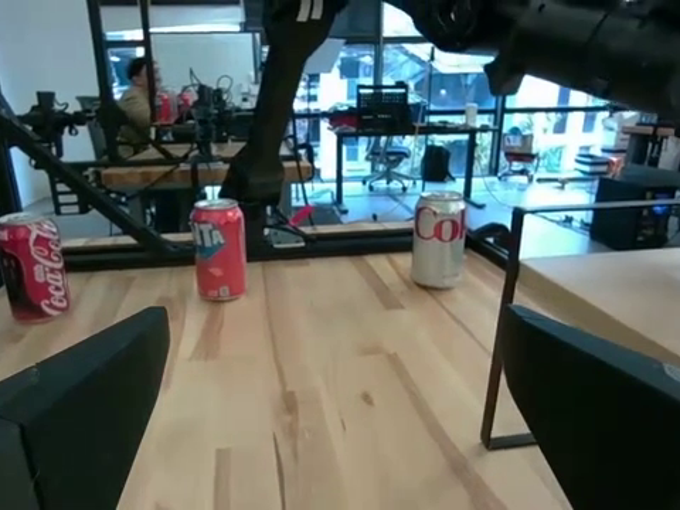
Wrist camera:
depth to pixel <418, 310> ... 0.57 m
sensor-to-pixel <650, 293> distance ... 0.25 m
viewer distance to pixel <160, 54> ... 2.88 m
